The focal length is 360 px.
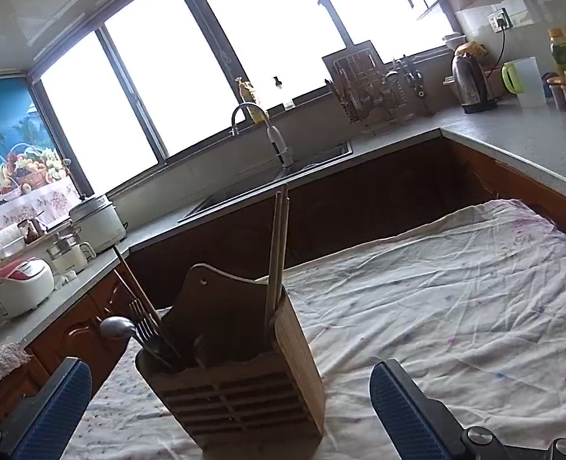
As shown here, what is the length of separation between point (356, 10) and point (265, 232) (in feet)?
4.500

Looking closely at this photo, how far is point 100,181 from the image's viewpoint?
2.298 m

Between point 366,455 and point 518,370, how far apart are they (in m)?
0.167

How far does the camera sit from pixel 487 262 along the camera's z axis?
448 mm

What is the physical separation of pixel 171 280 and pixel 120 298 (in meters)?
0.256

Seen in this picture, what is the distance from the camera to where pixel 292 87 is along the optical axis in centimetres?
190.0

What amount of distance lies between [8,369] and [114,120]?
181.8cm

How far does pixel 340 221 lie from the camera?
1366 millimetres

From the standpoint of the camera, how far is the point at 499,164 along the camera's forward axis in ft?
2.405

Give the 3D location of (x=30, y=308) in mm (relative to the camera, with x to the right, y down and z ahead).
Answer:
(-1028, 310, 1170)

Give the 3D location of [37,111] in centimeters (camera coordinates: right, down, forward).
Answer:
(-172.3, -91.1, 202.8)

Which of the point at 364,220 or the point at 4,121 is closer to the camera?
the point at 364,220

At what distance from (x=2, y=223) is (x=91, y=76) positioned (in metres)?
1.165

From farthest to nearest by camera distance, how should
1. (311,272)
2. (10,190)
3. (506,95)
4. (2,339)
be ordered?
(10,190), (506,95), (2,339), (311,272)

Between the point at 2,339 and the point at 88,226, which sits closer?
the point at 2,339

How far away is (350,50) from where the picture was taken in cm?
152.6

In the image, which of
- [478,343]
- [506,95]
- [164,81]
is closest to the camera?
[478,343]

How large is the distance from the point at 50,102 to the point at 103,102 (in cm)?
48.7

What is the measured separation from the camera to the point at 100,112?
211.8 centimetres

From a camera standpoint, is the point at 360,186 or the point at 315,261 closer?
the point at 315,261

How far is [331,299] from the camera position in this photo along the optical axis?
0.542 m

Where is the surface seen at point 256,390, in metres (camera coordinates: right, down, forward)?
(-0.020, 0.139, 0.289)

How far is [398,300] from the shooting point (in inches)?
18.35
